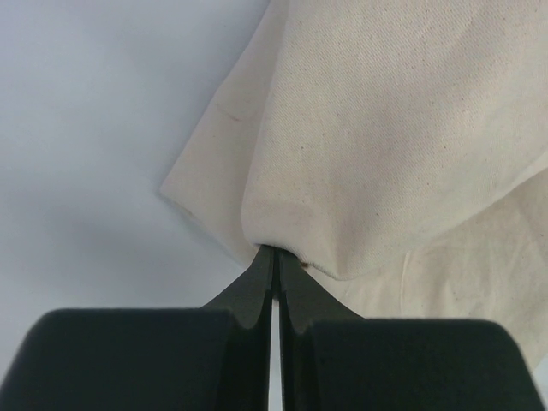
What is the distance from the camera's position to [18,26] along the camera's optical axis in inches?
7.33

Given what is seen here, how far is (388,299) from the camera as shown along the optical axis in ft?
0.62

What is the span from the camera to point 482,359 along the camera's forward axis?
31 millimetres

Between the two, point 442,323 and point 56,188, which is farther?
point 56,188

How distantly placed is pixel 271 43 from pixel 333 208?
95 millimetres

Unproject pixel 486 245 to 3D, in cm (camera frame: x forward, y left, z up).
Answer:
(18.2, -11.4, -2.1)

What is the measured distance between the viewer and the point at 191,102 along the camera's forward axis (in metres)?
0.20

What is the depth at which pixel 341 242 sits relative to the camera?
145 millimetres

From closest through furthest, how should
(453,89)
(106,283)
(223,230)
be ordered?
(453,89)
(223,230)
(106,283)

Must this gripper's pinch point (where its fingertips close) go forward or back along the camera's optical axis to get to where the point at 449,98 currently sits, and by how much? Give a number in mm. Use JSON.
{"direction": "back", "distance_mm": 19}

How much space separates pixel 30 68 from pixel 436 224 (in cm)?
23.3

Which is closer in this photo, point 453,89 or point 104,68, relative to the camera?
point 453,89

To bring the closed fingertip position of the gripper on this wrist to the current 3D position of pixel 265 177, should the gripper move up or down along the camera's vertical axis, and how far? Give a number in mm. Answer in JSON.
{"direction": "up", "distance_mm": 34}

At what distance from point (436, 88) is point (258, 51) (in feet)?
0.31

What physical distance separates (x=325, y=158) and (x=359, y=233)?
3.5 centimetres

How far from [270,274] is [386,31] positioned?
0.10m

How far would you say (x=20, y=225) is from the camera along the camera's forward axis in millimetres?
197

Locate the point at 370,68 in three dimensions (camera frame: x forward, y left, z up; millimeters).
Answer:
(136, -37, 57)

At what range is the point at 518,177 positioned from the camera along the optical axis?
14.9cm

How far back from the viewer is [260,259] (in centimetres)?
12.3

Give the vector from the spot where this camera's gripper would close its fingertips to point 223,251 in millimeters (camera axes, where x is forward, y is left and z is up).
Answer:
(67, 36, -8)

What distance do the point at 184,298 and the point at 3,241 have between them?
0.364 ft

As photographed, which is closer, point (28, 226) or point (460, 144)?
point (460, 144)

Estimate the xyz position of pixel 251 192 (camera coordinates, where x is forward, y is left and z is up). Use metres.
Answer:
(0.149, 0.013, 0.007)

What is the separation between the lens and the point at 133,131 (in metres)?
0.20

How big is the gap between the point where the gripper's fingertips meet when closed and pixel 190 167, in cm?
7.8

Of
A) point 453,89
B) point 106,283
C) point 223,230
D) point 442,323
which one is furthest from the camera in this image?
point 106,283
